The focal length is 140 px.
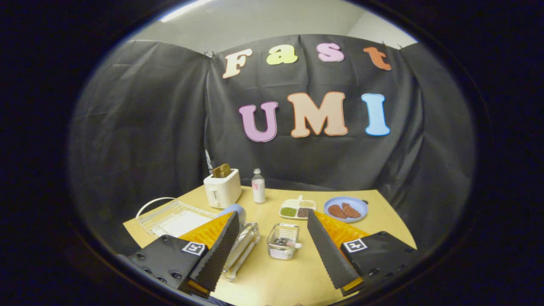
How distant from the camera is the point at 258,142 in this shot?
3.323ft

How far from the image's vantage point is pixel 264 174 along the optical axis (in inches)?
41.70

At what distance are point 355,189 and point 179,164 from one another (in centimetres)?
128.2

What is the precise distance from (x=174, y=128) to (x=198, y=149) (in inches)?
11.85

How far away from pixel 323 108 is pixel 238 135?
64.3cm

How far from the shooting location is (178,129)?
0.83 meters

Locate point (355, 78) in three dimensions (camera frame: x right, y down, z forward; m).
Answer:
(0.526, -0.616, 0.667)

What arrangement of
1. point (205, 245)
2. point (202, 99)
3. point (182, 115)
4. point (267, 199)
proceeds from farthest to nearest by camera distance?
point (202, 99)
point (182, 115)
point (267, 199)
point (205, 245)

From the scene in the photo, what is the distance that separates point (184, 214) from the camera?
0.50 metres

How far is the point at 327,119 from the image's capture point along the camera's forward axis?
822 millimetres

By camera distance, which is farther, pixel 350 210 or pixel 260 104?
pixel 260 104

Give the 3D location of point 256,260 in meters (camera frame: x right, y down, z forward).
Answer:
(-0.057, 0.343, 0.299)

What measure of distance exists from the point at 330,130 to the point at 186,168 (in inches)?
42.89

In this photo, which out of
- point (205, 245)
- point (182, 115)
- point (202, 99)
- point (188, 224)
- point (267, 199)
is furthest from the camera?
point (202, 99)

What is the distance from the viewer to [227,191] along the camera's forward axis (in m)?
0.61

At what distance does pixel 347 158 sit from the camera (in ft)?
2.76

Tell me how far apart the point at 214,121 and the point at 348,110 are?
999 millimetres

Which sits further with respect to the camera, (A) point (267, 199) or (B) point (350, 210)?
(A) point (267, 199)

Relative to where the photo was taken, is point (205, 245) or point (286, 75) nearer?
point (205, 245)

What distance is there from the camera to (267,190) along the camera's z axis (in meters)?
0.85

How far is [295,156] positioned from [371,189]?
610 millimetres

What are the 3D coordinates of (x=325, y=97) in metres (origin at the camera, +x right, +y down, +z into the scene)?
(0.320, -0.451, 0.784)

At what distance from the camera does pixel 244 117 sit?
981 mm
